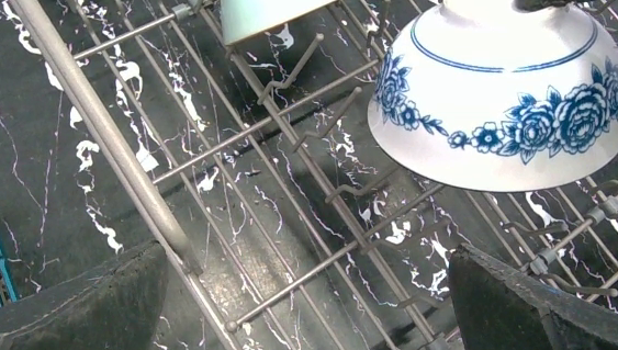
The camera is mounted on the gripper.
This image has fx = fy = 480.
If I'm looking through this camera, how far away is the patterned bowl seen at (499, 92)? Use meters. 0.178
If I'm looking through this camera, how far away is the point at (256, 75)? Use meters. 0.396
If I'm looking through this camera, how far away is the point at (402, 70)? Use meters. 0.204
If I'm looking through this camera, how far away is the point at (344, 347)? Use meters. 0.337
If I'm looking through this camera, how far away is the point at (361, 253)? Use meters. 0.362
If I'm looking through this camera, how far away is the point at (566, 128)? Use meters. 0.178
